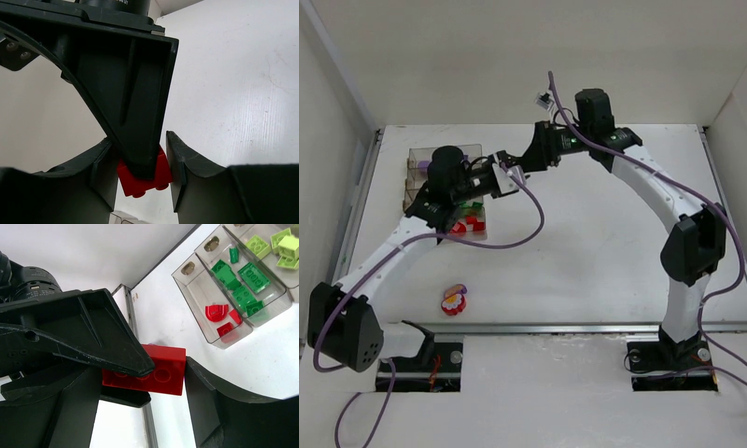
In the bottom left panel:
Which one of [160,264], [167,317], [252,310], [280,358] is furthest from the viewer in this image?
[160,264]

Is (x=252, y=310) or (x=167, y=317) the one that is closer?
(x=252, y=310)

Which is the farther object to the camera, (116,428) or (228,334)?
(116,428)

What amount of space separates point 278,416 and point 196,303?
0.46 metres

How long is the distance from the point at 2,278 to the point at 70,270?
1.837 feet

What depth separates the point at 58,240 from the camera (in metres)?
0.58

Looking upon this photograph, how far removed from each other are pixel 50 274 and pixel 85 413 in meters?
0.19

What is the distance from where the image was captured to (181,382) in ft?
0.43

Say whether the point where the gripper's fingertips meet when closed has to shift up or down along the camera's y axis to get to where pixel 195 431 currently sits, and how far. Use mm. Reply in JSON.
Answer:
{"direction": "down", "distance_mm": 38}

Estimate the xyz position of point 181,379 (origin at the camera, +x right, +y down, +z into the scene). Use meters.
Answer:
(0.022, 0.030, 0.132)

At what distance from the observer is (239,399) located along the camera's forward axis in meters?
0.06

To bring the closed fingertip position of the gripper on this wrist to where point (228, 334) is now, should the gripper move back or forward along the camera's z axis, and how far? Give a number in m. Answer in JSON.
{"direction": "forward", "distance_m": 0.199}

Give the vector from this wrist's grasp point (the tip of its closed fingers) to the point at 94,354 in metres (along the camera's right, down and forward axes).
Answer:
(-0.031, -0.008, -0.031)

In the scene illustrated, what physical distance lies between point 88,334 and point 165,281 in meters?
0.51

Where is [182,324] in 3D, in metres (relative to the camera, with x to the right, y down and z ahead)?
(0.085, -0.035, 0.503)

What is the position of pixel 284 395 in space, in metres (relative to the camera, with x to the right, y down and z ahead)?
(0.224, 0.097, 0.305)

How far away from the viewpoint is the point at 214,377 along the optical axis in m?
0.10

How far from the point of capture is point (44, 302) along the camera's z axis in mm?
130

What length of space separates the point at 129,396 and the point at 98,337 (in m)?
0.06

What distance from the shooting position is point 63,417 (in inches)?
3.06

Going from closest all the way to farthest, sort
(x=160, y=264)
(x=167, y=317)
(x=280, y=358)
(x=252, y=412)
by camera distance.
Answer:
(x=252, y=412) → (x=280, y=358) → (x=167, y=317) → (x=160, y=264)

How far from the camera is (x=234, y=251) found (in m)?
0.42

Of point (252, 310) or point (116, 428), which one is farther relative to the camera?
point (116, 428)

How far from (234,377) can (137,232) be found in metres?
0.55

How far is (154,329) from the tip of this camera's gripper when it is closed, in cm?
42.9

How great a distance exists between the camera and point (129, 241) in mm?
638

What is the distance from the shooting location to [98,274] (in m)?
0.72
